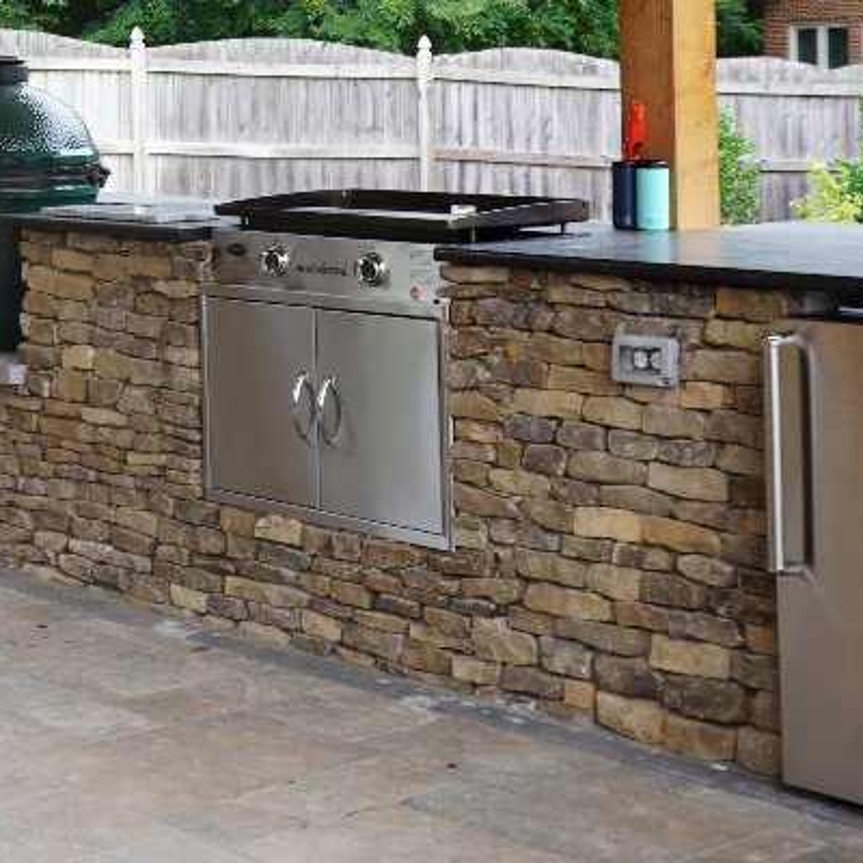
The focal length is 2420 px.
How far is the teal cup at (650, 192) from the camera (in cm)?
519.1
